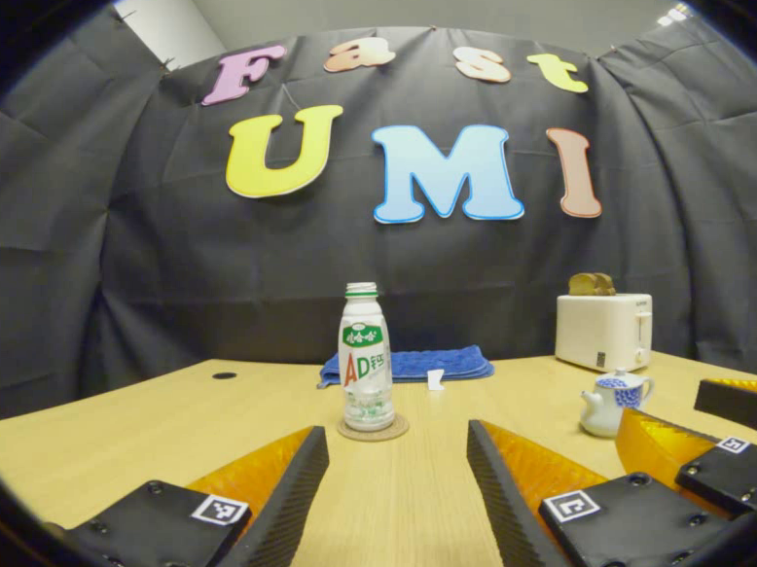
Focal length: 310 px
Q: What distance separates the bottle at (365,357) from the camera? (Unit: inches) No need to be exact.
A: 14 in.
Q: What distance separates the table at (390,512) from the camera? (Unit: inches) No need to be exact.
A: 8 in.
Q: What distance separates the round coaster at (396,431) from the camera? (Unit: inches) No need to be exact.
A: 14 in.
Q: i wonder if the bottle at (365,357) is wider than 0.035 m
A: Yes.
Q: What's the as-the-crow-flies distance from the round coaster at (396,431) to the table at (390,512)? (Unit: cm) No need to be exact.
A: 16 cm.
